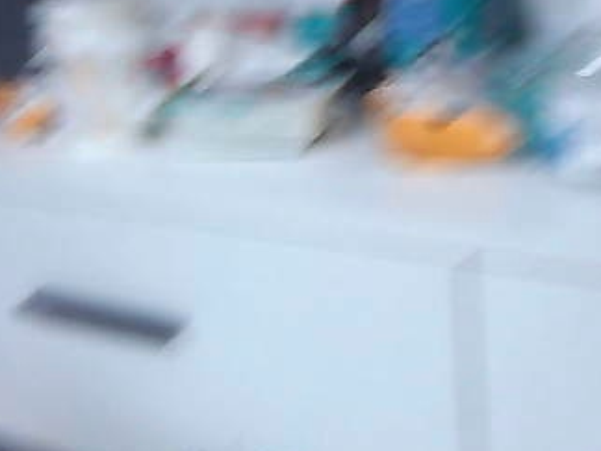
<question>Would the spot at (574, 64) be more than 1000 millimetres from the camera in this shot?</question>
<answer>nope</answer>
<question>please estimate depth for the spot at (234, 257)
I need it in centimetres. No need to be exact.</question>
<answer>59 centimetres</answer>
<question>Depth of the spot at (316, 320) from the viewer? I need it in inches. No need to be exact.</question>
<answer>23 inches</answer>
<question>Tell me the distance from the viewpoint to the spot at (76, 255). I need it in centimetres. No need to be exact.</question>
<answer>67 centimetres</answer>
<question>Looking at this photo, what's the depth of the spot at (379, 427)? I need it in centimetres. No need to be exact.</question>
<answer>58 centimetres</answer>
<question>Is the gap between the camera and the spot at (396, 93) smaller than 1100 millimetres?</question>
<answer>yep</answer>
